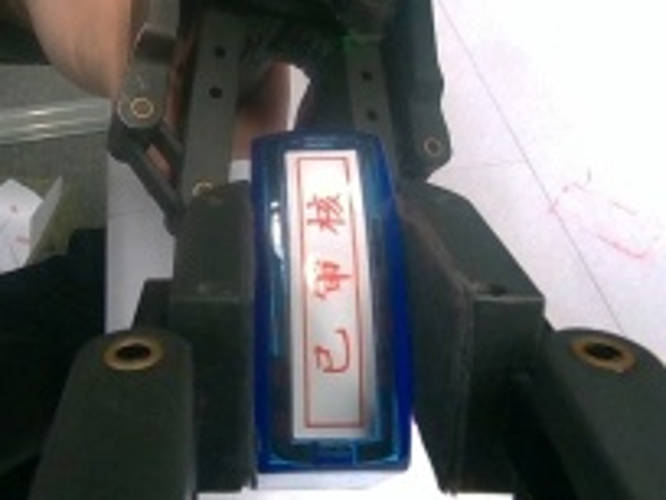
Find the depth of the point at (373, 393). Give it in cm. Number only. 8.6
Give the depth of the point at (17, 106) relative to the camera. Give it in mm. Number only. 1429
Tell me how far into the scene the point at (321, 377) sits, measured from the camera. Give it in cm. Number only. 8.5
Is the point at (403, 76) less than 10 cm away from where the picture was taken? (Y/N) N
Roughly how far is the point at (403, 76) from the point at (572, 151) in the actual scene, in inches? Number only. 7.7
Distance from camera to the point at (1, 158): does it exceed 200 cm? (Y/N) N
